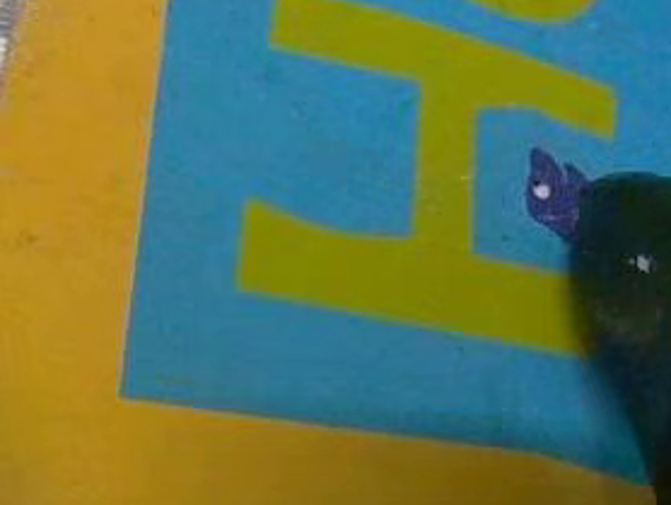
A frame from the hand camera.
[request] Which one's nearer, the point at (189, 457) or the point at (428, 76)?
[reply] The point at (189, 457)
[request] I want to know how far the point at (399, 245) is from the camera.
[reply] Approx. 10.0 cm
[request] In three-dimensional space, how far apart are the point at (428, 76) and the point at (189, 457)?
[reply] Approx. 4.9 cm
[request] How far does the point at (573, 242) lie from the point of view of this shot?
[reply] Approx. 10.8 cm
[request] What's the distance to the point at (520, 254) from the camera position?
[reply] Approx. 10.7 cm
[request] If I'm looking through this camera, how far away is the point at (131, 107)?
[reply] Approx. 9.0 cm
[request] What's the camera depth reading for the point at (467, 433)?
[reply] Approx. 9.6 cm
